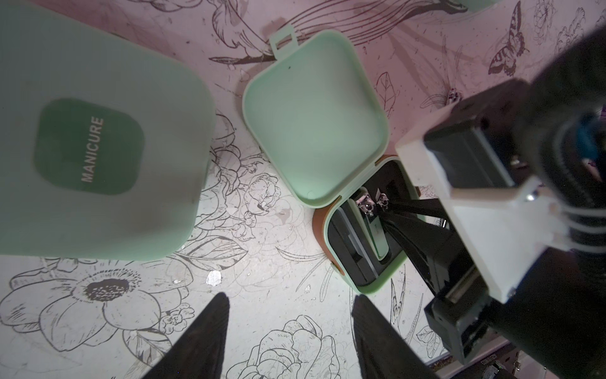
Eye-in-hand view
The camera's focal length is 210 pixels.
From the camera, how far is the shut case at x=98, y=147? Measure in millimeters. 105 millimeters.
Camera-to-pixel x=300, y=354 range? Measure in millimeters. 212 millimeters.
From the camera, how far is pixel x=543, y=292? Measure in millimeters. 105 millimeters.
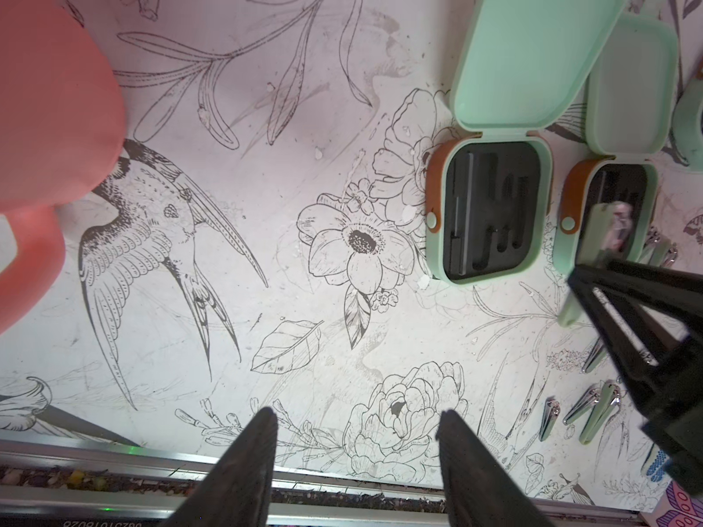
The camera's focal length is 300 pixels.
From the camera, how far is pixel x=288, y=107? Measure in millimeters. 183 millimeters.
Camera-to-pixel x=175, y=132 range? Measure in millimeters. 169 millimeters.
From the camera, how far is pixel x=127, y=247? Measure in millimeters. 176 millimeters.
